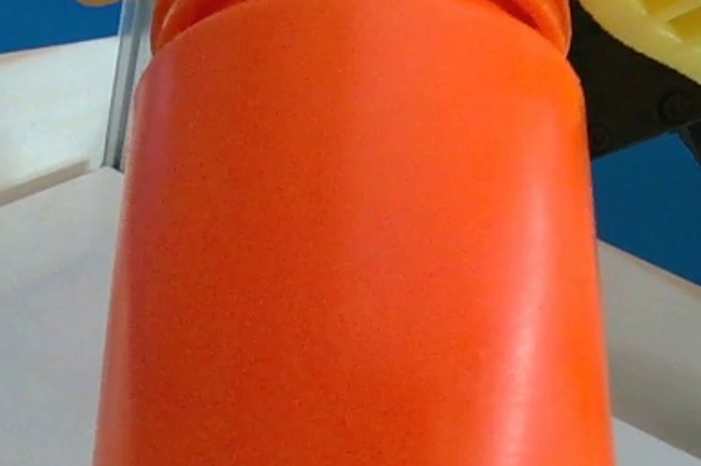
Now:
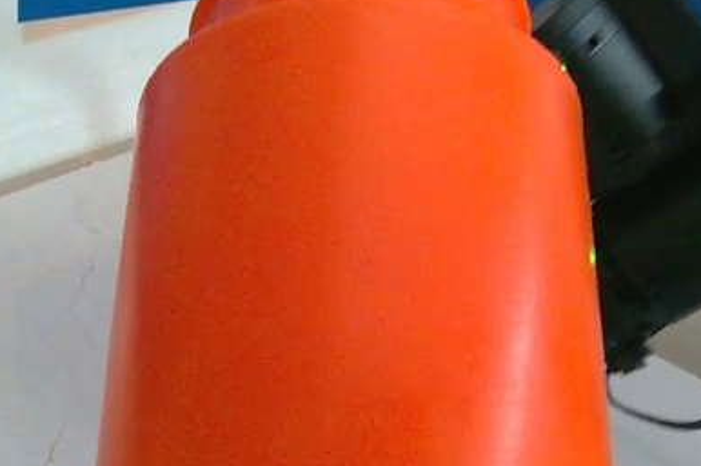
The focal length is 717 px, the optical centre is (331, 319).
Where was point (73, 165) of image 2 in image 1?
out of view
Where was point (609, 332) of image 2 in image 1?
hidden
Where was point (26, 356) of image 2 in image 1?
out of view
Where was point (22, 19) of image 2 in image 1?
out of view
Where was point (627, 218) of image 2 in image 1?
hidden
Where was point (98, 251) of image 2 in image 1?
out of view
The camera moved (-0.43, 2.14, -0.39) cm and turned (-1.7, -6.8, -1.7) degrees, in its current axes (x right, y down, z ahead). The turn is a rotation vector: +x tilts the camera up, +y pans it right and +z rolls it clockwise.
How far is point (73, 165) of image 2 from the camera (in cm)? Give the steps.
Same point in image 1: out of view, so can't triangulate
Depth ≈ 64.7 cm
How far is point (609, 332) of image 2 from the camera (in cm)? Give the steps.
Same point in image 1: hidden, so can't triangulate
Depth ≈ 26.6 cm
